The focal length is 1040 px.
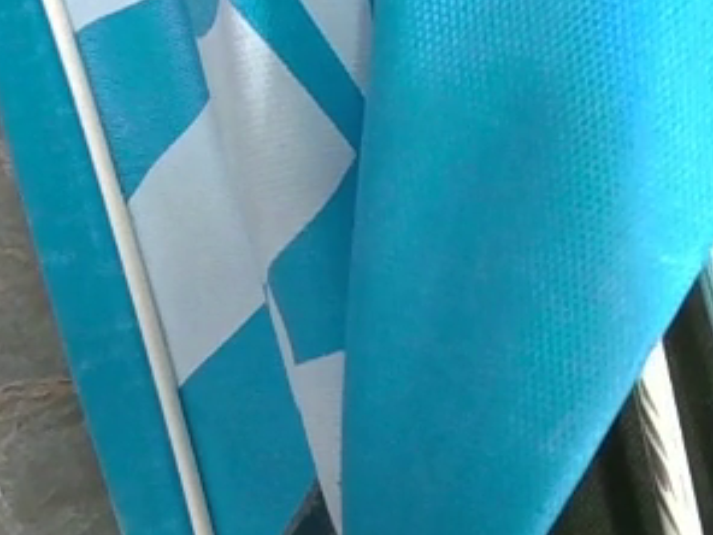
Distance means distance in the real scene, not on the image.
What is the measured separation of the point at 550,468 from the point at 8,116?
0.415ft

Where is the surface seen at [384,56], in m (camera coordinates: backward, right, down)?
(-0.082, 0.002, -0.016)

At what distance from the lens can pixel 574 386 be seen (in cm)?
8.0

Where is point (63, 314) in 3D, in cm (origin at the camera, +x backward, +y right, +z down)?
(-17.6, -4.8, 0.8)

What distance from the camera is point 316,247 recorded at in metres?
0.105

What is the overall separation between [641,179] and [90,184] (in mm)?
111

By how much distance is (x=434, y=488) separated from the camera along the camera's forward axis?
82 mm

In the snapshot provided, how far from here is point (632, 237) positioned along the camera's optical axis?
3.11 inches

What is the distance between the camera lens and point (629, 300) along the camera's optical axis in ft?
0.260

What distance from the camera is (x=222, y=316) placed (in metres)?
0.161

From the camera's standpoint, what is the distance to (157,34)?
0.162 meters

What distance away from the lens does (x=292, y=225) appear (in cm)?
10.6

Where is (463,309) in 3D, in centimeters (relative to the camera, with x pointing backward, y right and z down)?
(-8.1, 0.8, 0.3)

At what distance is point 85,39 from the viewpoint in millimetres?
167

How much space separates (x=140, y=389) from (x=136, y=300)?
0.014 meters
